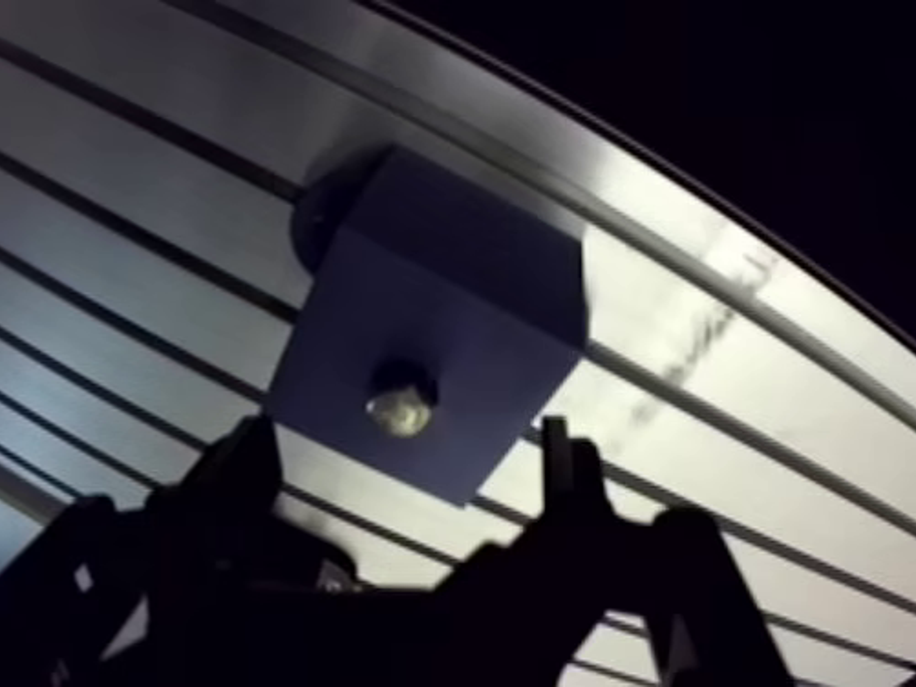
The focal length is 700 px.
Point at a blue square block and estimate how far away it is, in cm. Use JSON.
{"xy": [450, 278], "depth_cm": 18.3}
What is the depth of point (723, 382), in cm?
27.9
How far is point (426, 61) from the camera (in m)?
0.21
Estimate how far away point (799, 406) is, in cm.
28.4
